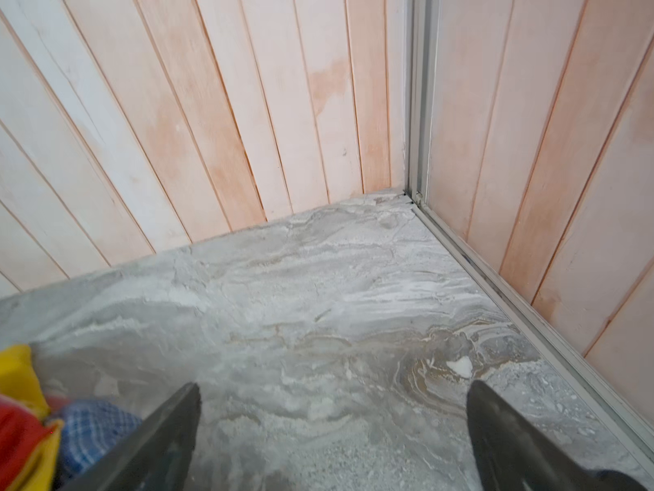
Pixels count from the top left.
I'm trying to aim at the cloth at x=99, y=423 — tell me the sideways and up/down shift. No need to be exact.
139 millimetres left, 79 millimetres down.
In this wrist-cam shot, is the red garment at x=12, y=428 on the left or the right side of the fingers?
Left.
For the red garment at x=12, y=428, give the up-or-down offset from the gripper's boresight in the wrist image. No need to be exact.
72 millimetres down.
Along the gripper's pointing direction, would the red garment at x=12, y=428 lie beyond a 20 millimetres advance?
Yep.
How far ahead, along the approach direction, is the cloth at x=99, y=423 from the gripper fingers? No need to be exact.
~41 millimetres.
